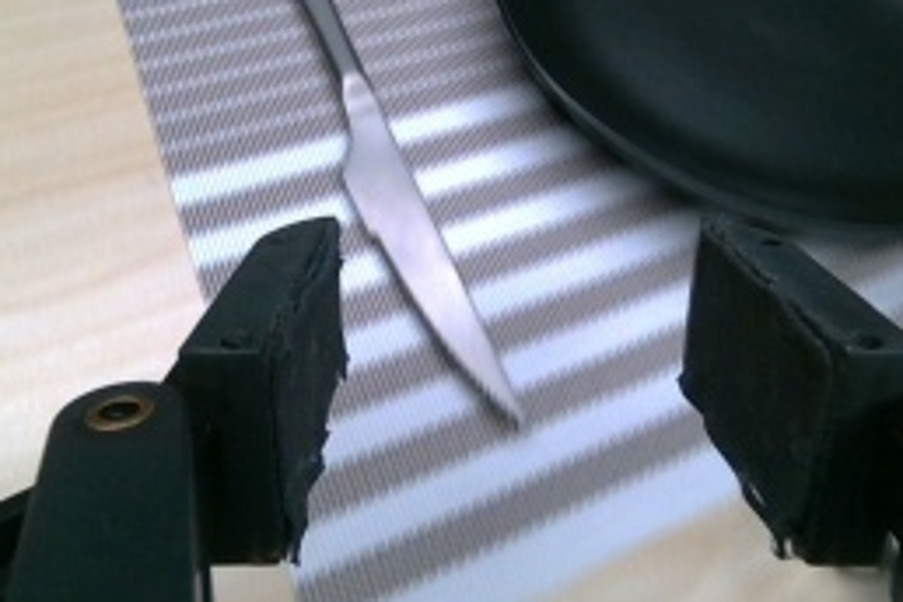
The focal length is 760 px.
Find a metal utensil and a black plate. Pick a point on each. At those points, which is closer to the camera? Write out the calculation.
Metal utensil: at (376, 169), depth ≈ 24.4 cm
Black plate: at (771, 26), depth ≈ 29.3 cm
Depths: 24.4 < 29.3
Closer: metal utensil
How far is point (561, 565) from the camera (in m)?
0.19
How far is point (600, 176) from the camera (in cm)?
25.4
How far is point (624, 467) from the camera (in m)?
0.20
